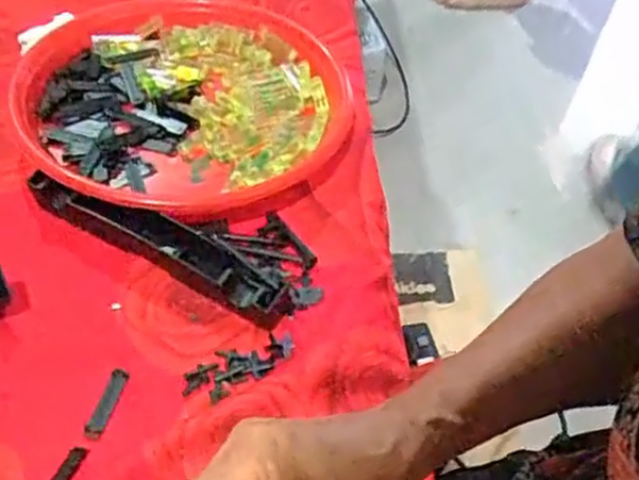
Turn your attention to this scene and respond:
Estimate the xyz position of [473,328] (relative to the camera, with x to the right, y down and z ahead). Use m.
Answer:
(0.182, 0.106, 0.886)

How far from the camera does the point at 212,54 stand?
0.627 metres

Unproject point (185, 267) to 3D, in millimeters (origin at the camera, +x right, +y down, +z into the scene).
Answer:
(-86, 18, 460)

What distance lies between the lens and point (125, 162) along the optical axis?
526 mm

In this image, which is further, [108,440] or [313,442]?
[108,440]

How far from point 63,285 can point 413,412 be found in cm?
26.0

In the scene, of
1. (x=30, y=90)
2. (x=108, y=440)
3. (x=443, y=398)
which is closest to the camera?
(x=443, y=398)

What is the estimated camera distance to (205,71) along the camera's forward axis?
61.6 centimetres

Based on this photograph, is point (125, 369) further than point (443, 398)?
Yes

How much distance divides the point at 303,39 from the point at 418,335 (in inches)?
13.32

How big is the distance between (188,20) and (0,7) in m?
0.186

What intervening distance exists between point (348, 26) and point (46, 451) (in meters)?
0.470

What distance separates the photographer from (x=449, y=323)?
88.2 centimetres

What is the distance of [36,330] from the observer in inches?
17.45

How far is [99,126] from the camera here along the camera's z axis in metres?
0.556

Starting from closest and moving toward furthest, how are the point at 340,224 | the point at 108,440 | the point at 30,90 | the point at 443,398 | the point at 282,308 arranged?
1. the point at 443,398
2. the point at 108,440
3. the point at 282,308
4. the point at 340,224
5. the point at 30,90

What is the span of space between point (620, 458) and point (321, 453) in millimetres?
112

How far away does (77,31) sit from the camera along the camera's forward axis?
1.992ft

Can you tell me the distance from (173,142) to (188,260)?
12.6 centimetres

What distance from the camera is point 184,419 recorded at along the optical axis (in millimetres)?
400

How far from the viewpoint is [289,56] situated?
24.71 inches

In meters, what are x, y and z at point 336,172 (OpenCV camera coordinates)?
(0.011, -0.048, 0.539)

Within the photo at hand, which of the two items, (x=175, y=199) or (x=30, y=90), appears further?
(x=30, y=90)
